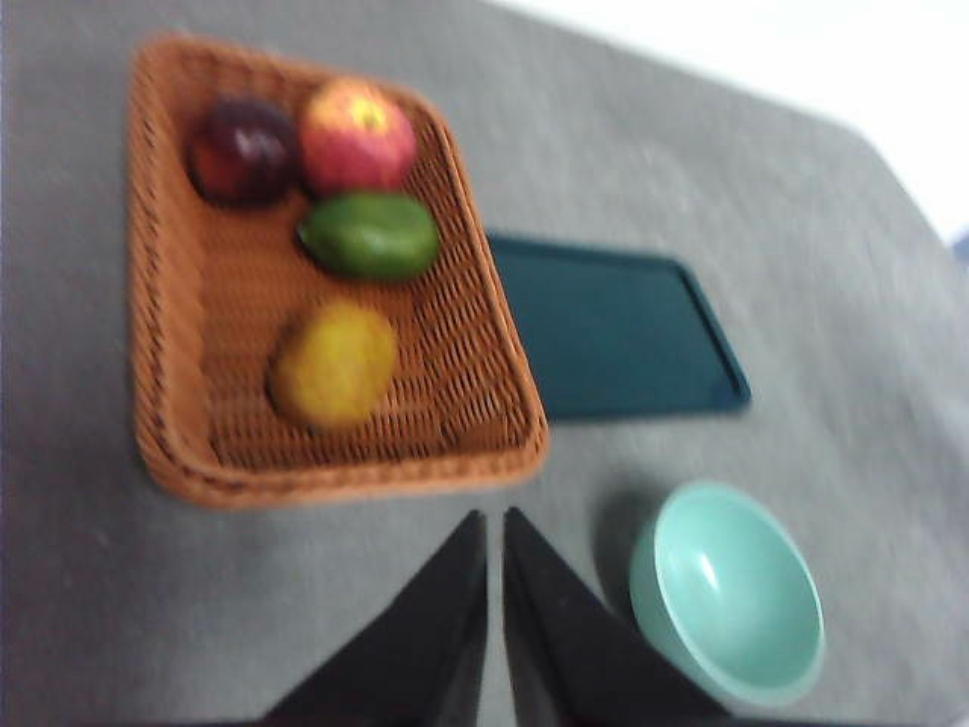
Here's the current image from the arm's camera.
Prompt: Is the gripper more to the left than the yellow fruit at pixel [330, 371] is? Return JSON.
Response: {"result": false}

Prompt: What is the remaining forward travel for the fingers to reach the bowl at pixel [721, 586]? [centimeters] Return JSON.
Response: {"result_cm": 25.7}

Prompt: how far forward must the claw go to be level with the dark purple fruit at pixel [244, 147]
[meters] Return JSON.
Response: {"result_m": 0.289}

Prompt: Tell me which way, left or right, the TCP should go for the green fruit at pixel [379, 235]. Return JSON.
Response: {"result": "left"}

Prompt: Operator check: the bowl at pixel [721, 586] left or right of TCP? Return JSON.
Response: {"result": "right"}

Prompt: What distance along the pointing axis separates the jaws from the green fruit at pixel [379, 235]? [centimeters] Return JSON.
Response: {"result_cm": 29.2}

